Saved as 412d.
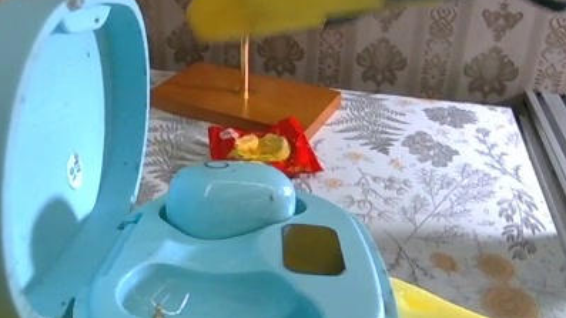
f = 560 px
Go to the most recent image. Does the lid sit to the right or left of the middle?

left

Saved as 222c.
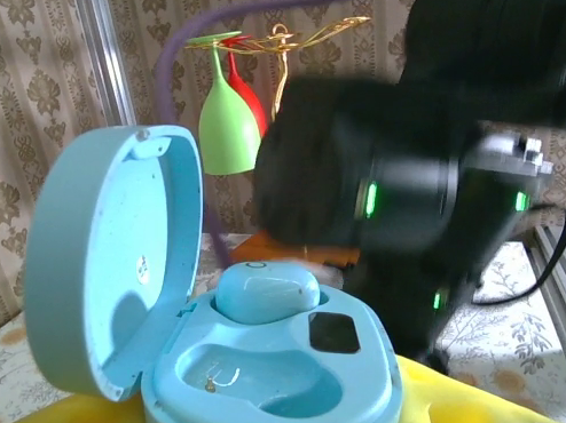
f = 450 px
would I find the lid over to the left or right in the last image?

left

